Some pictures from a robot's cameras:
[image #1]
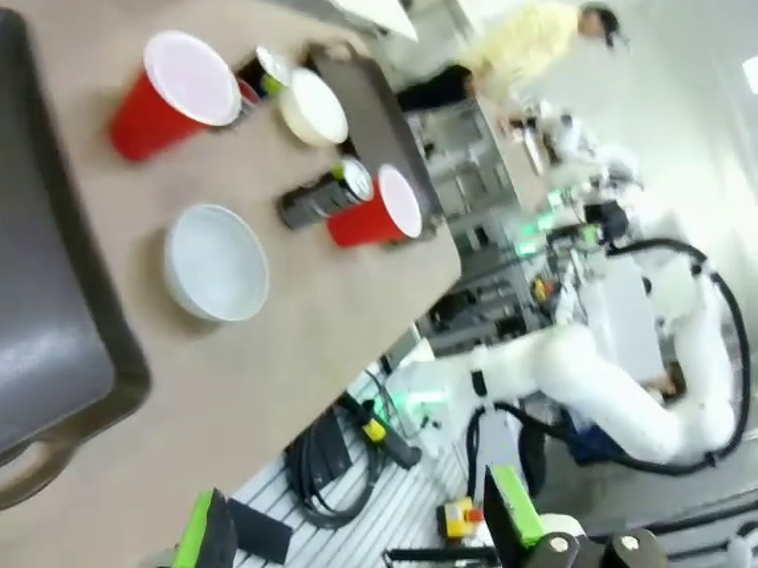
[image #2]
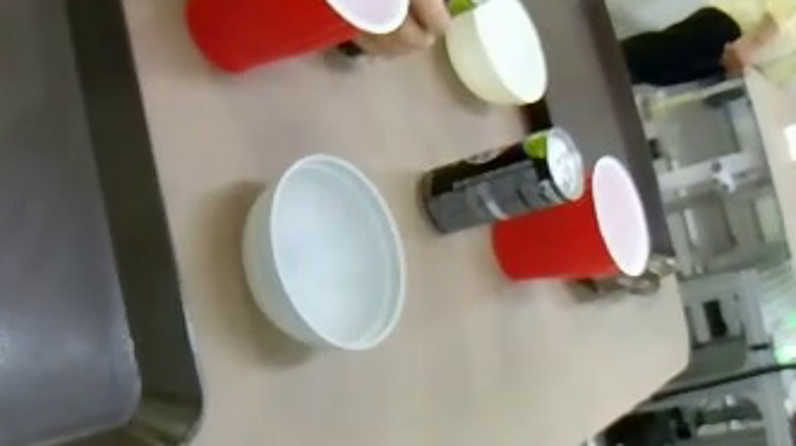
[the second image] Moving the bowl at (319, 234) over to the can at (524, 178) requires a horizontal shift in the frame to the right.
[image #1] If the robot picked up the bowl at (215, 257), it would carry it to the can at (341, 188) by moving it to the right in the frame.
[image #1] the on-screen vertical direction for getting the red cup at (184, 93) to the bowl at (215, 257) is down
